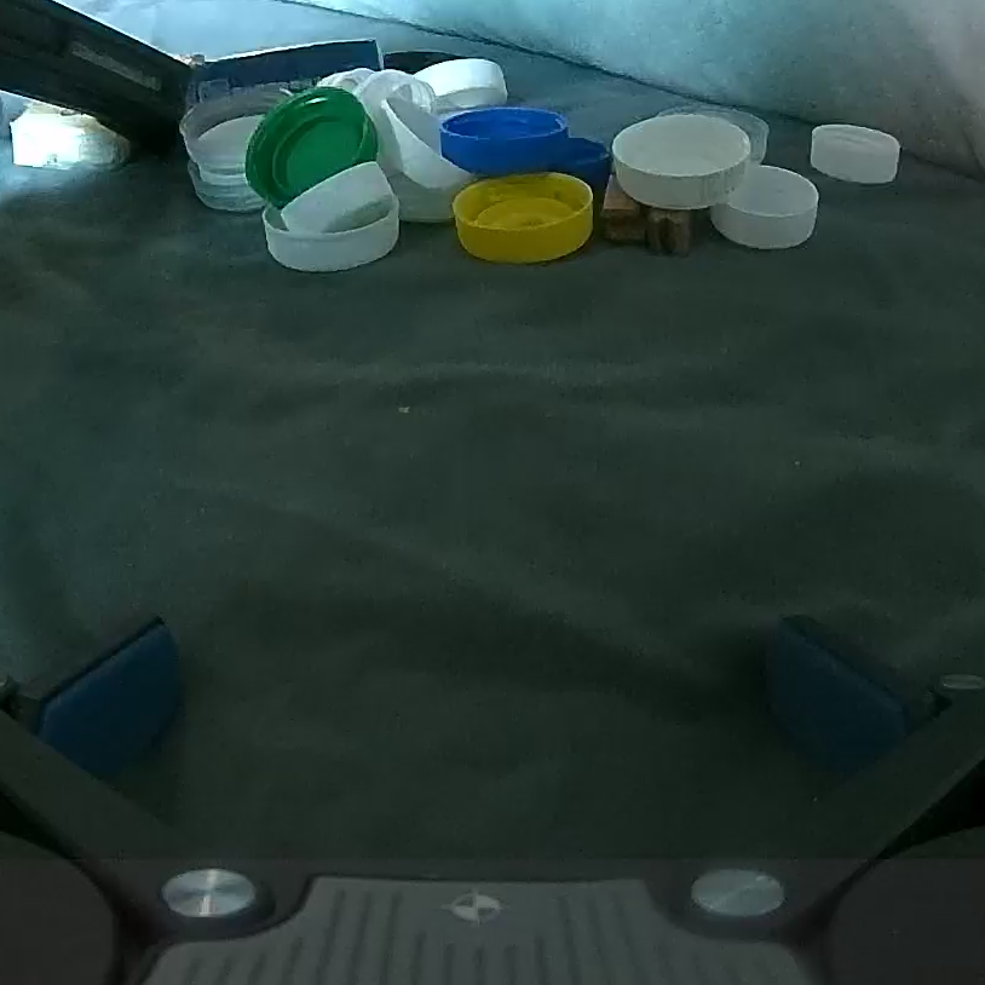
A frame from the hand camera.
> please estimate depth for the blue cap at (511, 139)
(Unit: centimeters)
22.0 cm.
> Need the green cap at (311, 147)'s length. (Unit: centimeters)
Roughly 3.6 cm at its longest.
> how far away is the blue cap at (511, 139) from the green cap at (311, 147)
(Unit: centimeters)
Looks like 5.2 cm.
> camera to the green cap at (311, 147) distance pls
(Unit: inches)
The depth is 8.9 in.
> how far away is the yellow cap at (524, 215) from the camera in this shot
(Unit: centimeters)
21.5 cm, roughly.
